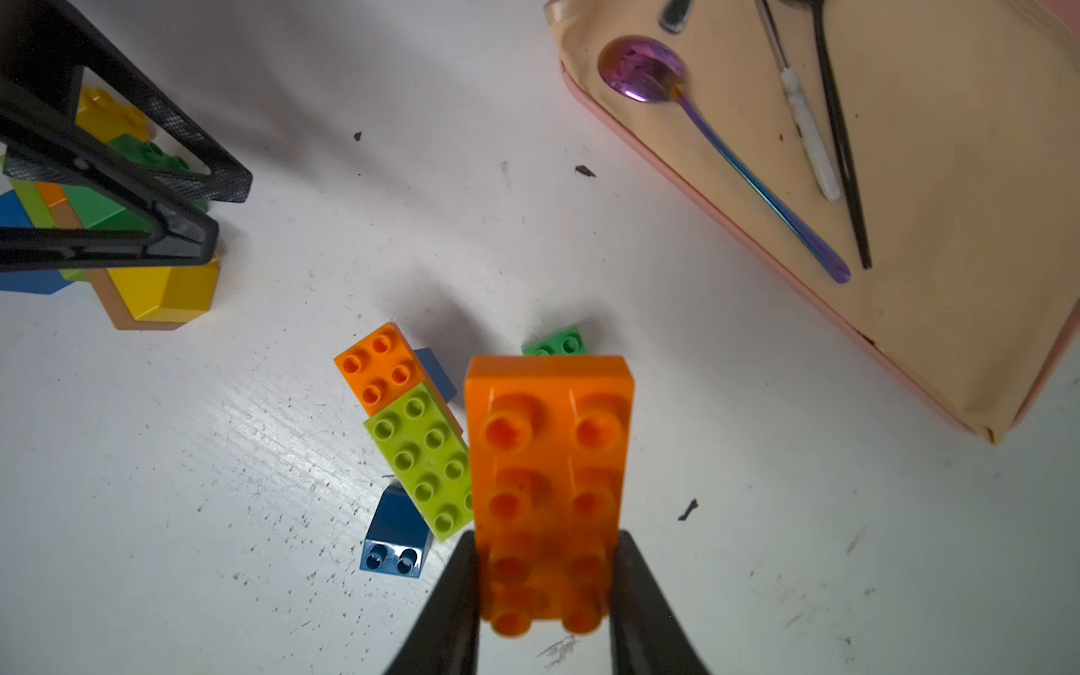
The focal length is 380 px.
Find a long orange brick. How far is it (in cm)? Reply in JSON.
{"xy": [550, 467], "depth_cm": 7.7}
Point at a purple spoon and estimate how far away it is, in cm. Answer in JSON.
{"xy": [644, 70], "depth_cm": 23.0}
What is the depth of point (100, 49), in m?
0.141
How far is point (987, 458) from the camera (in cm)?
26.4
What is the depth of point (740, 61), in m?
0.242
